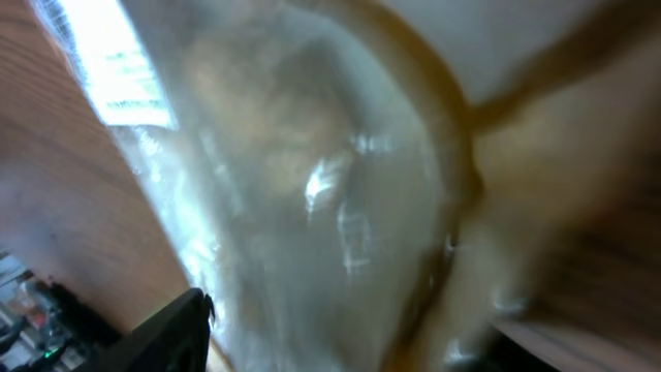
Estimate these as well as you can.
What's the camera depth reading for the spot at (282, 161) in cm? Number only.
9.4
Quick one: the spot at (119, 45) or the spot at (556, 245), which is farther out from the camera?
spot at (119, 45)
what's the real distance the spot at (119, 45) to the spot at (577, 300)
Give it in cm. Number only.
14.7
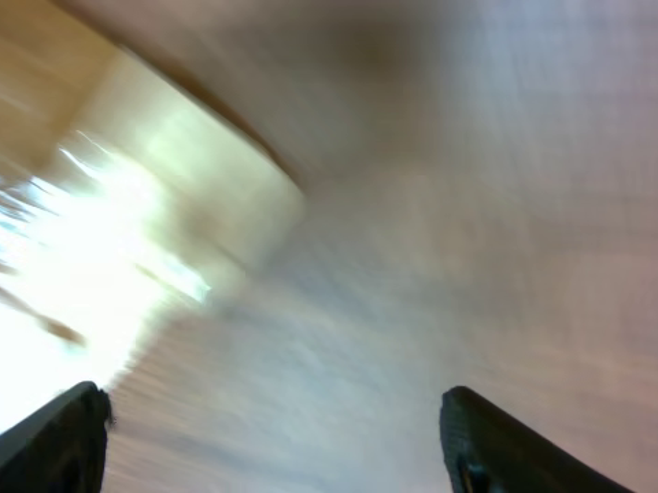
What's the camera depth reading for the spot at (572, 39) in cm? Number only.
10.0
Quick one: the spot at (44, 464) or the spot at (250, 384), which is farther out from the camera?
spot at (250, 384)
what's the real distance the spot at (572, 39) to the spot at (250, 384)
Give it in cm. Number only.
12.8
